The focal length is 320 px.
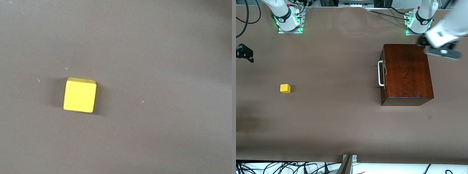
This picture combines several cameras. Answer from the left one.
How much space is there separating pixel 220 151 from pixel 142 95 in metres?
0.185

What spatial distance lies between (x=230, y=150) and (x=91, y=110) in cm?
28.0

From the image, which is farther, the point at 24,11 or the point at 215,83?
the point at 215,83

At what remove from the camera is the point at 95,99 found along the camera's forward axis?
0.581 m

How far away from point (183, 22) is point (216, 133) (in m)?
0.214

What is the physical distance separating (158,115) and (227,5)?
0.231 metres

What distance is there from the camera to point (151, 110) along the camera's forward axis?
0.591 m

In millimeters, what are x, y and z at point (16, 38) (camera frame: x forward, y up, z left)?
(556, 86, 175)

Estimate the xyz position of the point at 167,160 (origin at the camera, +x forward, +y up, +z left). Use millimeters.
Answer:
(606, -138, -95)

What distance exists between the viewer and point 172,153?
60.5 cm

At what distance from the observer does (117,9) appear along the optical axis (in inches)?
22.10

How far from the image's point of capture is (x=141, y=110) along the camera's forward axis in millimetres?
590

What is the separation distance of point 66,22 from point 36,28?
5.4cm

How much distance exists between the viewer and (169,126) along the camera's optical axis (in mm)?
598

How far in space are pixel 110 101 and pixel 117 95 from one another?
16 millimetres

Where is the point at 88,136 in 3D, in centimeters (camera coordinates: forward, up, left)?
(59.0, -9.2, 5.1)

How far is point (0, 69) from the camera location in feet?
1.841

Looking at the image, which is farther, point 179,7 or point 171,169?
point 171,169

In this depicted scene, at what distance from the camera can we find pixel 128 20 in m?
0.566

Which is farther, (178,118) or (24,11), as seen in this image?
(178,118)

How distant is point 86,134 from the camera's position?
1.933 feet
